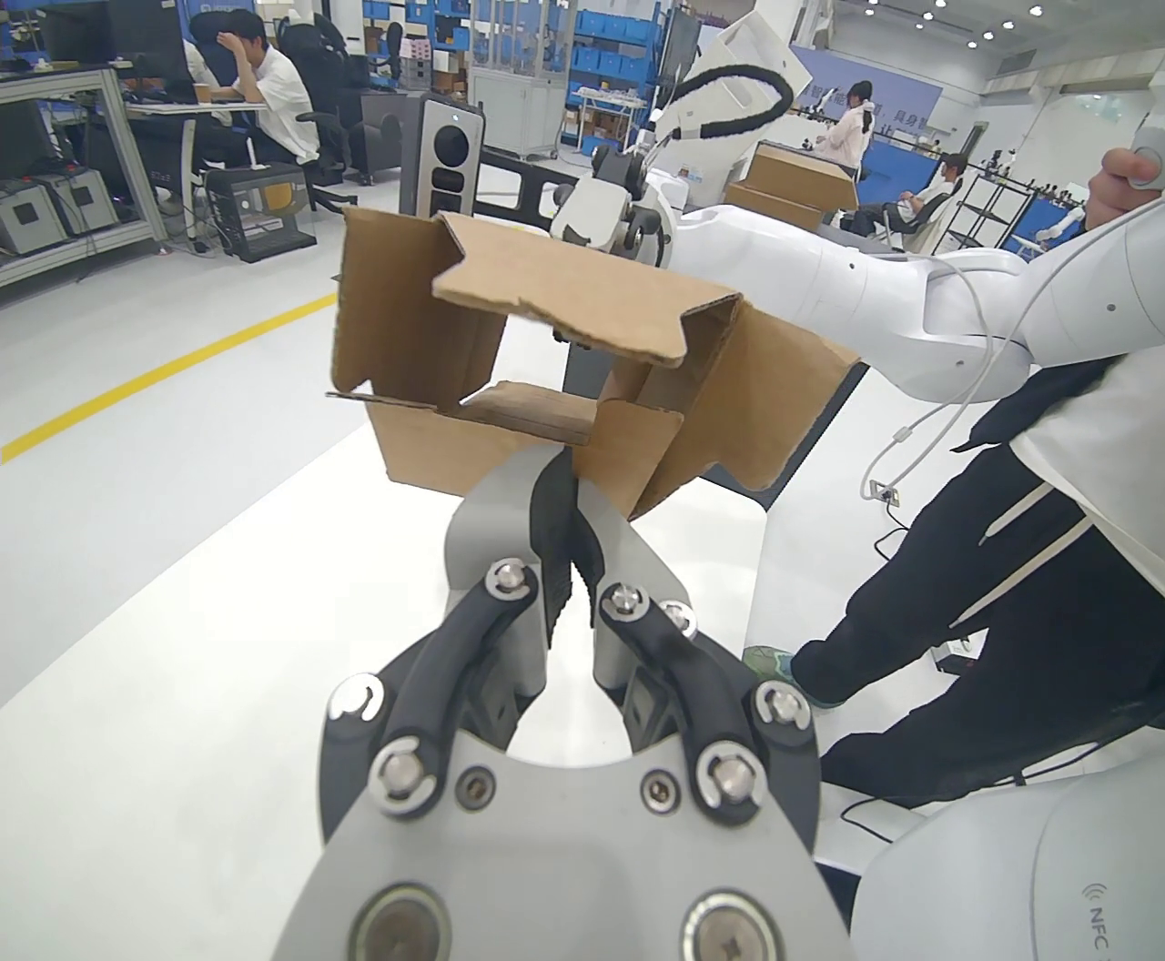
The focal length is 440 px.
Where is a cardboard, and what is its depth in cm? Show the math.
Position in the image: (790, 208)
Opposite edges: (725, 191), (820, 222)
Apparent size = √((820 - 725)² + (222 - 191)²) = 100 px
Actual size ≈ 21.4 cm
Distance from the camera = focal length · actual size / apparent size = 440 · 21.4 / 100 = 94.2 cm
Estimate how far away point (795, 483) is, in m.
1.816
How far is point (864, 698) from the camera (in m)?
1.194
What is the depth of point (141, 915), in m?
0.267
